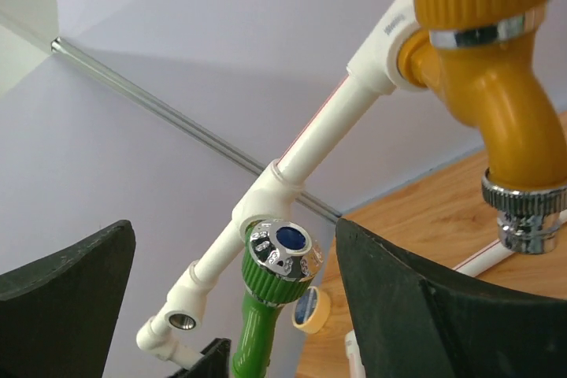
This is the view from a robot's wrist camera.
<question>I need the approach-axis distance from the fingertips to the ribbed cap at x=436, y=17. A rough figure will do.</question>
<answer>29 mm</answer>
<question>From the wrist camera view, is the green stem at x=251, y=356 on the gripper's left side?
A: Yes
B: No</question>
<answer>B</answer>
<question>what's the side-to-side gap from the fingers to the elbow fitting at x=465, y=59
A: left: 80 mm
B: right: 80 mm</question>
<answer>B</answer>
<question>Is the white fitting at x=374, y=62 still farther away than 180 mm along the line the tool tip is pointing?
A: No
B: Yes</question>
<answer>A</answer>
<question>Is the white pipe at x=348, y=102 less than 220 mm from where the fingers end?
A: No
B: Yes</question>
<answer>B</answer>
<question>How far left or right should I steer the arm to line up with the ribbed cap at x=436, y=17?
A: right: 70 mm
B: left: 70 mm</question>
<answer>A</answer>
